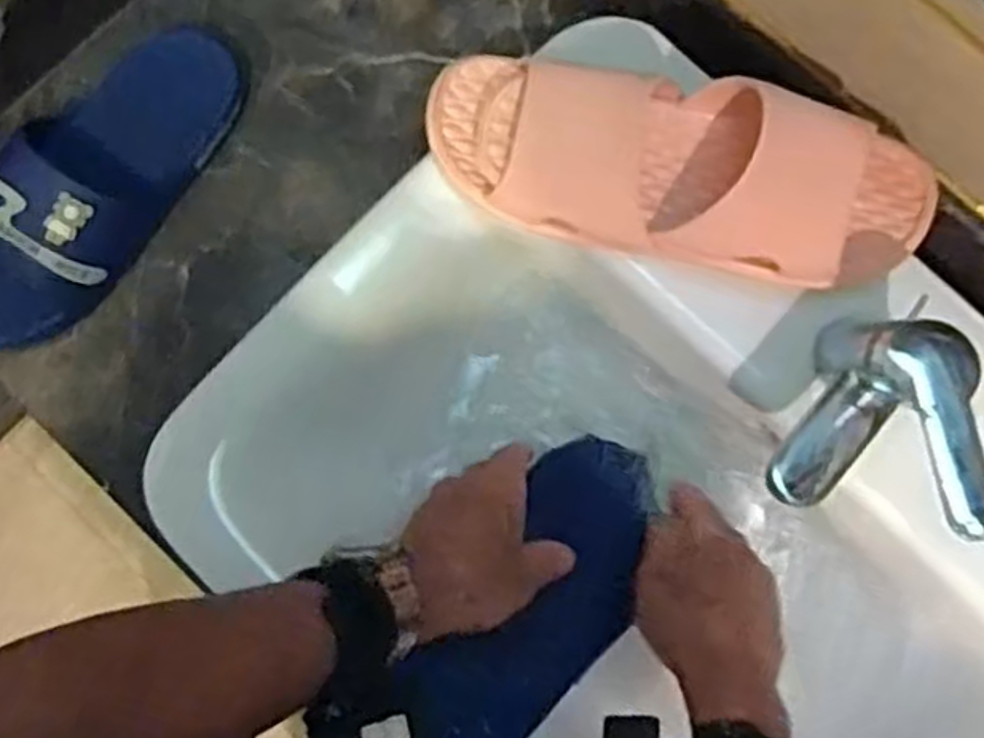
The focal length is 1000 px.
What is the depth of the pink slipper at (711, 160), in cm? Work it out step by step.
Edge pixels: (425, 112), (937, 211)
Real size across the line of sight ≈ 30.6 cm
Apparent size = √((937 − 425)² + (211 − 112)²) = 521 px
Depth = focal length × real size ÷ apparent size = 1000 × 30.6 ÷ 521 = 58.7 cm
